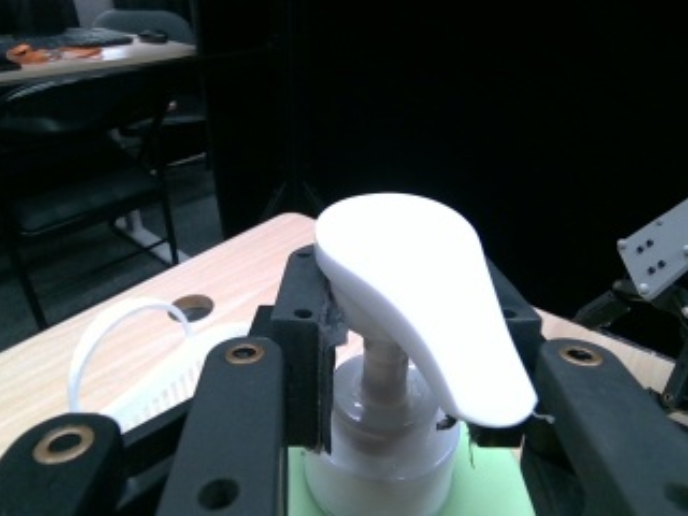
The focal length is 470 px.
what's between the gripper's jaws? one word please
pump
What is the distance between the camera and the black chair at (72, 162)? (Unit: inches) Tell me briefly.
It's 50.8 inches away.
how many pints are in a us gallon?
there are 8 pints in a us gallon.
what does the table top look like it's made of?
it looks like light-coloured wood or a wood-effect laminate.
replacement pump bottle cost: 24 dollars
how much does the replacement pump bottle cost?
the replacement pump bottle costs 24 dollars.
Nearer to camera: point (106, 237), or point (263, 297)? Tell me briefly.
Point (263, 297) is the nearer one.
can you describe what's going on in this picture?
a black gripper is positioned around the white top of a pump bottle at a light wooden table. there's a white slotted item with a curved handle to the left and a green surface under the bottle. in the background there are dark chairs, another desk and a big black backdrop.
